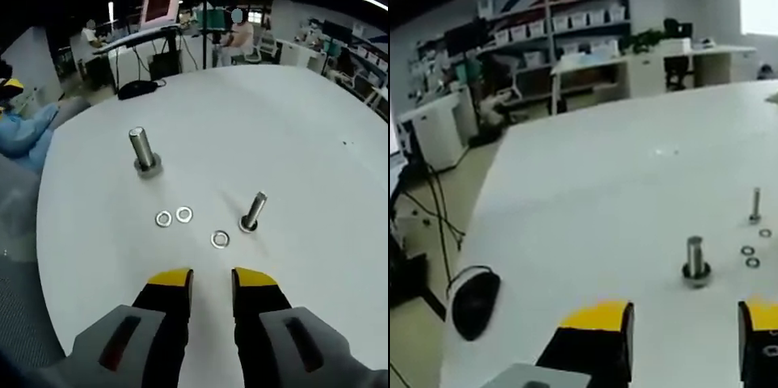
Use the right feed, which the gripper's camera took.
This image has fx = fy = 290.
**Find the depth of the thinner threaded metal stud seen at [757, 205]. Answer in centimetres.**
That's 36.6 centimetres.

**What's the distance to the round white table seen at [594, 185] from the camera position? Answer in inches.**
It's roughly 23.6 inches from the lens.

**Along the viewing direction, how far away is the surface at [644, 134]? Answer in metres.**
Estimated at 0.776 metres.

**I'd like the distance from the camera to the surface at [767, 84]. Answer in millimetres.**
Maybe 1076 millimetres.

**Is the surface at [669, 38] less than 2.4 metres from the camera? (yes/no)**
No

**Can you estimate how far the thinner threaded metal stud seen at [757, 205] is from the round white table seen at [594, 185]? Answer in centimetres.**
Approximately 33.0 centimetres.

